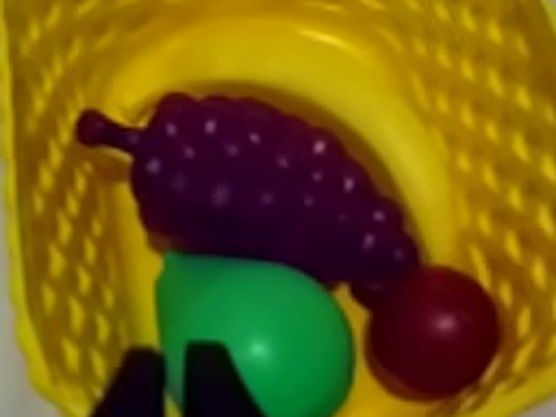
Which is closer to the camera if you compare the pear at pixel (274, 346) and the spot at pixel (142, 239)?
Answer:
The pear at pixel (274, 346).
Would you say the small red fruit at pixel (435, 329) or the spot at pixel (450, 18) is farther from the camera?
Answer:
The spot at pixel (450, 18).
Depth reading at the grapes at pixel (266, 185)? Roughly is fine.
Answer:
28 cm.
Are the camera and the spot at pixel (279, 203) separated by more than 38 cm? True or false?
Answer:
False.
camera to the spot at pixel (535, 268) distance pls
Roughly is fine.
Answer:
28 cm.
